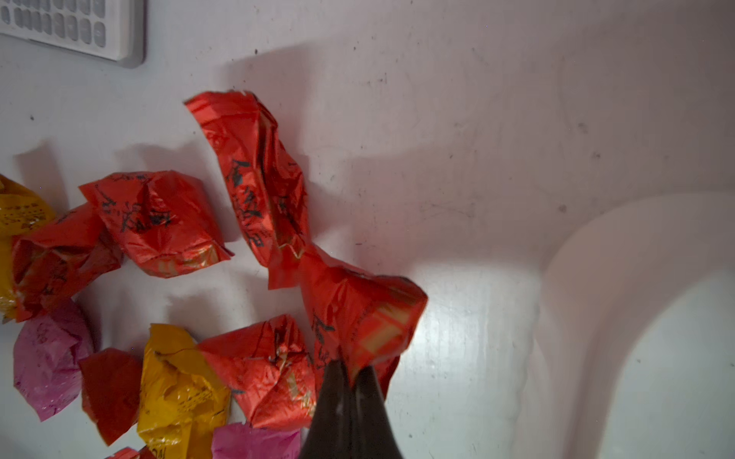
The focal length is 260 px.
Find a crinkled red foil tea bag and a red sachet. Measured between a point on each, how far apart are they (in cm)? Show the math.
Crinkled red foil tea bag: at (256, 357), depth ~ 13.8 cm
Red sachet: at (154, 211), depth ~ 15.1 cm
Difference across the image ~ 9.9 cm
Depth difference = 15.1 - 13.8 = 1.3 cm
Total distance = sqrt(difference across the image**2 + depth difference**2) = sqrt(9.9**2 + 1.3**2) = 10.0 cm
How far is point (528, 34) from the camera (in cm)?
10.6
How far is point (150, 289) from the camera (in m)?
0.201
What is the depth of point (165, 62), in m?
0.160
